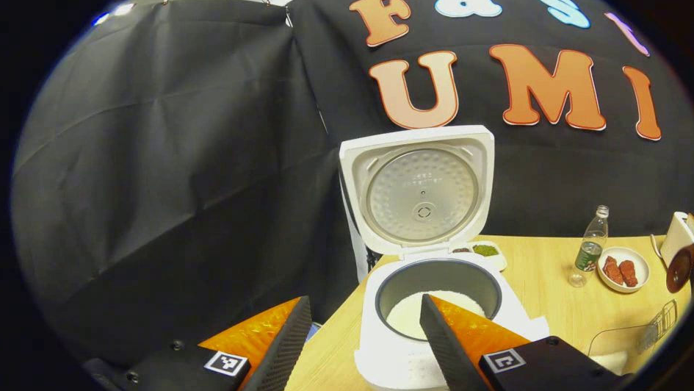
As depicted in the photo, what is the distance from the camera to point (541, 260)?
1.494 feet

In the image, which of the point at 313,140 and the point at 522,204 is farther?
the point at 313,140

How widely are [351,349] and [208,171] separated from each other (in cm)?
65.1

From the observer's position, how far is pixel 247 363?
0.06 meters

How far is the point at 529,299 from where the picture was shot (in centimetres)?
34.9

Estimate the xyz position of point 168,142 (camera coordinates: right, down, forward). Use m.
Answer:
(-0.508, -0.176, 0.509)

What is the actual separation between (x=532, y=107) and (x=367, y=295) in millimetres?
751

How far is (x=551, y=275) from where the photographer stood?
15.18 inches

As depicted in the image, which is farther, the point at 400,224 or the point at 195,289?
the point at 195,289

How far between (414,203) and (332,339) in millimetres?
375

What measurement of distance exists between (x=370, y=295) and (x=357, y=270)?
0.99m

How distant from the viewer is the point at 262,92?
30.83 inches

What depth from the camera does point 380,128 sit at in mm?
938

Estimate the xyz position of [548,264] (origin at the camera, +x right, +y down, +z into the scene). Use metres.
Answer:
(0.538, 0.204, 0.427)

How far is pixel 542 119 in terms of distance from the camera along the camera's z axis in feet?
1.64

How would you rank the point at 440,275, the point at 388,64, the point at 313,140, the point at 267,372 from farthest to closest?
1. the point at 313,140
2. the point at 388,64
3. the point at 440,275
4. the point at 267,372

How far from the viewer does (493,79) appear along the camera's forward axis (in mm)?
554

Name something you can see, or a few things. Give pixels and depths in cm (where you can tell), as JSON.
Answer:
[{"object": "plate", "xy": [622, 270]}, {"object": "cooker", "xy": [399, 362]}, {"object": "tabletop", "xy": [552, 292], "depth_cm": 33.5}, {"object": "toaster", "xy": [677, 237]}, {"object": "bottle", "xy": [588, 241]}]
